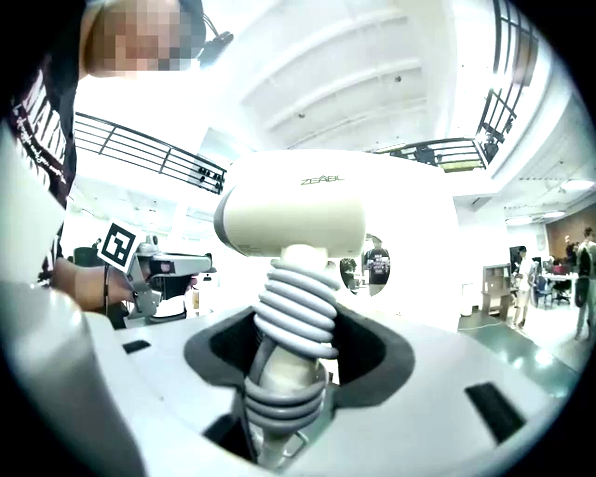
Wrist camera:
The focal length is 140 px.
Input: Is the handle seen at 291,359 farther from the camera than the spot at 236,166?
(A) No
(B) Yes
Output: A
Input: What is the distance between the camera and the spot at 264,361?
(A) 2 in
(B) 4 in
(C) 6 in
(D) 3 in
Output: D
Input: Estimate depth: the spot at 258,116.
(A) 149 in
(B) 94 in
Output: A
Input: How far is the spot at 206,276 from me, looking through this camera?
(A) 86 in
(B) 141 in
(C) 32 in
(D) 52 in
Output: A
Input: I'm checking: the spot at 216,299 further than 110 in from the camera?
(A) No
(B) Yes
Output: A
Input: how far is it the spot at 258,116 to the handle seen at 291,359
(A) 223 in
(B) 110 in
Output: A
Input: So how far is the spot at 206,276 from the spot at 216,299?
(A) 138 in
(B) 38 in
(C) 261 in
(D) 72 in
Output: B
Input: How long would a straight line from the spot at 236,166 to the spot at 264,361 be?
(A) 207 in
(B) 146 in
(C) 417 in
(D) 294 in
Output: B
